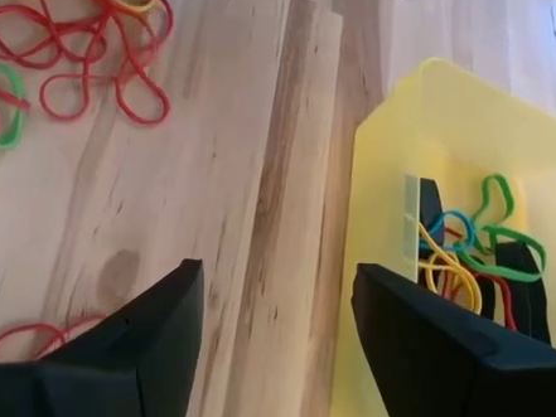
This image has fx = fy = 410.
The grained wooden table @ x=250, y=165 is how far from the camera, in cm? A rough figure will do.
approximately 24 cm
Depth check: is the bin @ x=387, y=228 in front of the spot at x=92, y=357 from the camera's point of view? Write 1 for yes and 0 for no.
0
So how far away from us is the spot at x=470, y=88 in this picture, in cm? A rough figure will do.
approximately 26 cm
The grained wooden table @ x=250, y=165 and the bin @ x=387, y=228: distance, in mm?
approximately 85 mm
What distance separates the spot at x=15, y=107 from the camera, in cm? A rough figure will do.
approximately 19 cm
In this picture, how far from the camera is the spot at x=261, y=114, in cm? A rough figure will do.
approximately 25 cm
